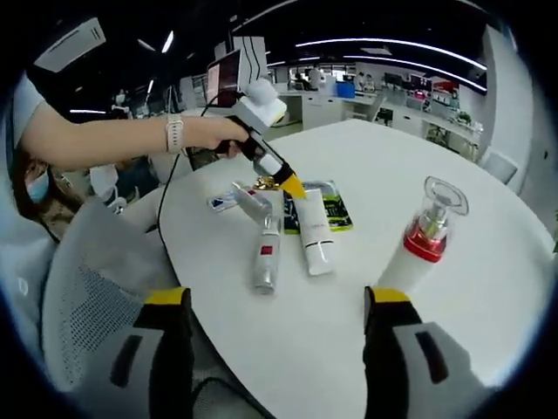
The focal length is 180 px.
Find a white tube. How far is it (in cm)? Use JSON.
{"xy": [310, 209], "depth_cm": 30.5}
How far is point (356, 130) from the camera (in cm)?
77.3
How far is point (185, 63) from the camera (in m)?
3.234
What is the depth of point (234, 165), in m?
0.539
